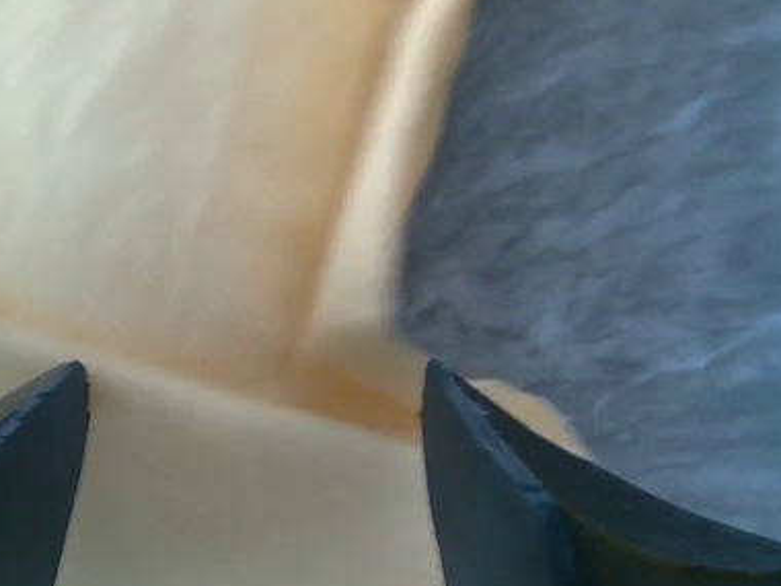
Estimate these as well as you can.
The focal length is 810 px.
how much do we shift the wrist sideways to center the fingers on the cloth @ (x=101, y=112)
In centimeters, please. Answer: left by 3 cm
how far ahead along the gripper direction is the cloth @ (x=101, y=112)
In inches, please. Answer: 2 in
